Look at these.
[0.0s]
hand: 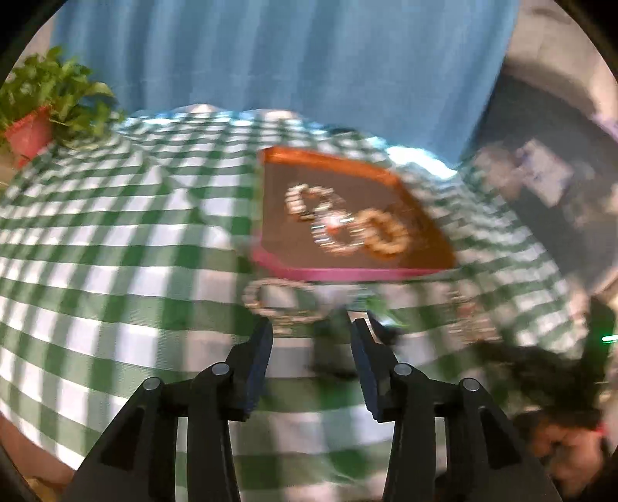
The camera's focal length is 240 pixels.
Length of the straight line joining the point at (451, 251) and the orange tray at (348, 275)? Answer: That's roughly 16.6 centimeters.
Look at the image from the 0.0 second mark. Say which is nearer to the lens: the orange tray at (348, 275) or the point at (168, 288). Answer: The point at (168, 288) is nearer.
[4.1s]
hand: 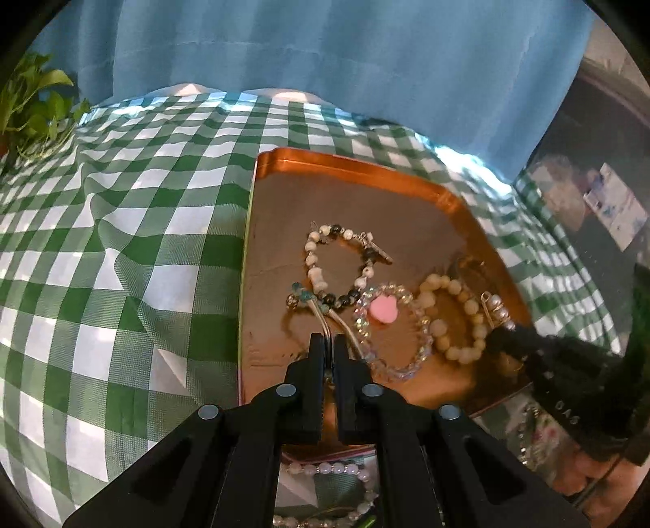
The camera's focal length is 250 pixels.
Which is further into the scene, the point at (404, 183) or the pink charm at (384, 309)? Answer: I think the point at (404, 183).
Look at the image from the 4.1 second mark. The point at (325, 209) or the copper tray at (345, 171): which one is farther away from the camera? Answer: The copper tray at (345, 171) is the more distant one.
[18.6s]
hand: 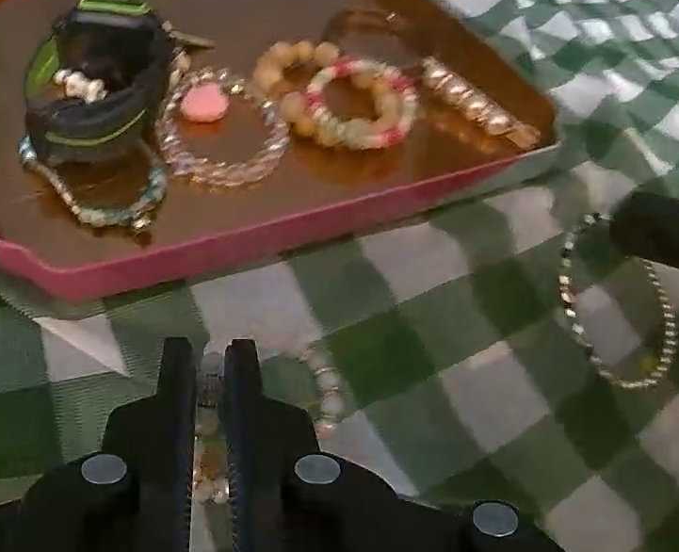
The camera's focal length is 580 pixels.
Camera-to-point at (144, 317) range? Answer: Depth: 16.7 centimeters.
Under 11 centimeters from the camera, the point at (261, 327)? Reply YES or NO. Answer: NO
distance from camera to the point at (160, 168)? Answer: Somewhere near 20.3 centimeters.
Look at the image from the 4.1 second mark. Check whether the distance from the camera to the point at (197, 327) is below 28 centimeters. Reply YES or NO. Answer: YES
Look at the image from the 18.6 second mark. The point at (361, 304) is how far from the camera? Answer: I'd say 18.9 centimeters.
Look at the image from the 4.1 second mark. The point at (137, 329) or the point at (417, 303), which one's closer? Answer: Looks like the point at (137, 329).
